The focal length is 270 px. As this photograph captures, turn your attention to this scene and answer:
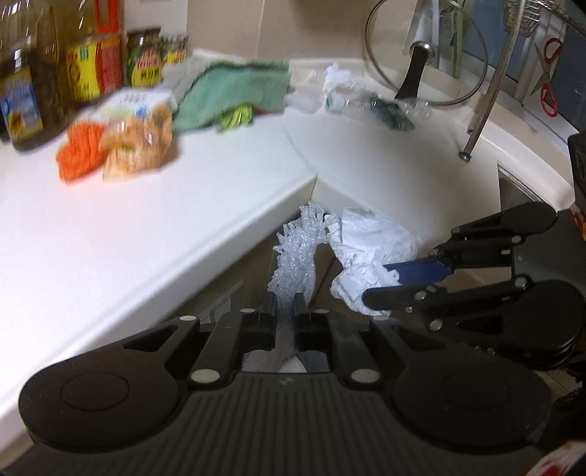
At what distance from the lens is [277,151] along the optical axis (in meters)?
0.304

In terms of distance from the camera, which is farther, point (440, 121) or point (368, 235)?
point (440, 121)

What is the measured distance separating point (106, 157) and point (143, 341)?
240 millimetres

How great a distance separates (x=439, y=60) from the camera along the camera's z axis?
0.569 meters

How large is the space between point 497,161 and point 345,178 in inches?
20.12

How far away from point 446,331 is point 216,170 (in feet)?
0.791

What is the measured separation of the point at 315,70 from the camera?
47.7 cm

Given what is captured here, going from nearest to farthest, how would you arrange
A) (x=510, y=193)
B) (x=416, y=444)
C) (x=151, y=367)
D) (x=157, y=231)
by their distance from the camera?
(x=416, y=444)
(x=151, y=367)
(x=157, y=231)
(x=510, y=193)

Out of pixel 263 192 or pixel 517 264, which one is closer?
pixel 517 264

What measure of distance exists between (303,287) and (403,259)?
0.108 meters

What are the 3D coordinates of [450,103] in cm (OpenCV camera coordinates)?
(44.1, -34.3, 57.5)

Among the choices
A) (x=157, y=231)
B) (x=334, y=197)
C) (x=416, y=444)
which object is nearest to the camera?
(x=416, y=444)

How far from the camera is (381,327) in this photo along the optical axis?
0.081 meters

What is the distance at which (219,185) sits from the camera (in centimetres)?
24.9

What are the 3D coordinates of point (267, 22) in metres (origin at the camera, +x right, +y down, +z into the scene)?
(-0.029, -0.341, 0.349)

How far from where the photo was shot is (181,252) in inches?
7.50

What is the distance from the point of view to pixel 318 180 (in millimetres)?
283

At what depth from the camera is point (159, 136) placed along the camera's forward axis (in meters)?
0.233

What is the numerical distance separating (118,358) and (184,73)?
1.170 feet

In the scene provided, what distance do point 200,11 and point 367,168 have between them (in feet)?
1.501

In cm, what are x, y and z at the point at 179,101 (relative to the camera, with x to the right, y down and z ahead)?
(-13.4, -16.5, 30.1)

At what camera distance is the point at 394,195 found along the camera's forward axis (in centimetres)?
28.3
